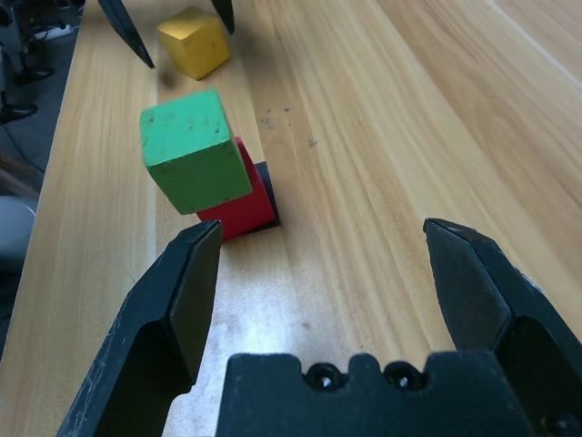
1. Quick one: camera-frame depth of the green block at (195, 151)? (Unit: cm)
15.9 centimeters
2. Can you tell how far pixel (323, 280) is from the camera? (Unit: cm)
19.7 centimeters
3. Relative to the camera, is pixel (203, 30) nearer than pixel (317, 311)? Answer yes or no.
no
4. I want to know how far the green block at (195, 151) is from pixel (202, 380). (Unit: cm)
11.2 centimeters
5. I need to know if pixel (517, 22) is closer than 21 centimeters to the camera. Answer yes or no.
no
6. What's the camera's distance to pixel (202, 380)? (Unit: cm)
17.8 centimeters
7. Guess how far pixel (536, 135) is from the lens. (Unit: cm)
22.8 centimeters
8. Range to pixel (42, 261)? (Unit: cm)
23.1 centimeters
